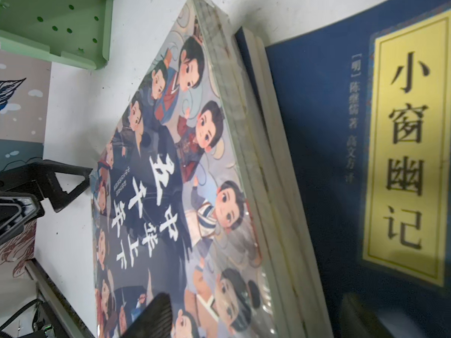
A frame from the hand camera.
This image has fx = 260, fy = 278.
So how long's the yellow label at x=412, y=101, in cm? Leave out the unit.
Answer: 9.2
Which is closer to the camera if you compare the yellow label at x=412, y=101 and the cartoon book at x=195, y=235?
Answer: yellow label
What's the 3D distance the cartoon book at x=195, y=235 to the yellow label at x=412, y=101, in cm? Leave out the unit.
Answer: 11.2
